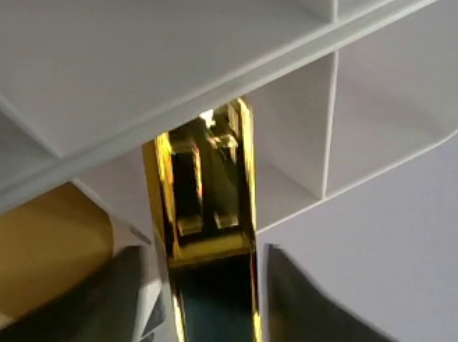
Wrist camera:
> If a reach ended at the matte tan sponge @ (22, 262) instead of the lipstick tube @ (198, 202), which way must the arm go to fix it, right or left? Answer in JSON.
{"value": "right"}
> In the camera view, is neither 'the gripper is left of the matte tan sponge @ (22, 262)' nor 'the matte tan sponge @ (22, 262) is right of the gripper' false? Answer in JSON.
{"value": "no"}
